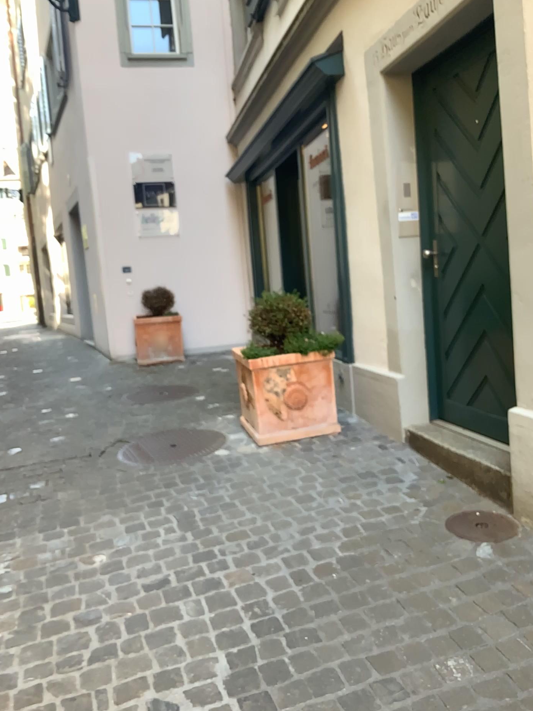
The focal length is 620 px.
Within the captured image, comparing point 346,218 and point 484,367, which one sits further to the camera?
point 346,218

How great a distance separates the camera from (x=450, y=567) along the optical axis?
2329mm

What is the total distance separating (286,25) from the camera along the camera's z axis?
4648mm

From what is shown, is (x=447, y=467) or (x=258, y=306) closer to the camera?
(x=447, y=467)

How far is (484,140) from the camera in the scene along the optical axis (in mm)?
2816

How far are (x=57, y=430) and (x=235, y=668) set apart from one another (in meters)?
3.04

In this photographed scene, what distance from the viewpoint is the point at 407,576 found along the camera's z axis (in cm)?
230

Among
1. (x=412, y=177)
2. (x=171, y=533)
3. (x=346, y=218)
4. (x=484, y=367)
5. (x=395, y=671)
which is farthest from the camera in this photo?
(x=346, y=218)

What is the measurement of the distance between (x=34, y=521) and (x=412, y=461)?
6.55ft

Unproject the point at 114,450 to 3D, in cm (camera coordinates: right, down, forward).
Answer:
(-99, 62, 406)

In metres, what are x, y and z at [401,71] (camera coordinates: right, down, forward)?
(0.75, -1.58, 3.44)

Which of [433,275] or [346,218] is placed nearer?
[433,275]

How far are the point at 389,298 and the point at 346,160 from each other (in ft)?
3.39

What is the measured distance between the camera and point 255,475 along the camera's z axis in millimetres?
3420

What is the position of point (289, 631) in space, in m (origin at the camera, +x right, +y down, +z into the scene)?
(0.08, 0.91, 2.06)

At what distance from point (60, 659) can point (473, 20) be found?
3.05 m

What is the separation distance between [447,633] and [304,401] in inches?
81.2

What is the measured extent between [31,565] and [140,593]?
0.60 m

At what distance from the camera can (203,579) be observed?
2398 millimetres

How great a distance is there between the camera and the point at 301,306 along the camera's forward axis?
3.99 meters

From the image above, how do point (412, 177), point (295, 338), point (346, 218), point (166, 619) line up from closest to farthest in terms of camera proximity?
point (166, 619), point (412, 177), point (295, 338), point (346, 218)

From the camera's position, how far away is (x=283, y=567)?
2.43 m

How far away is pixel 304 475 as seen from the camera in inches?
132
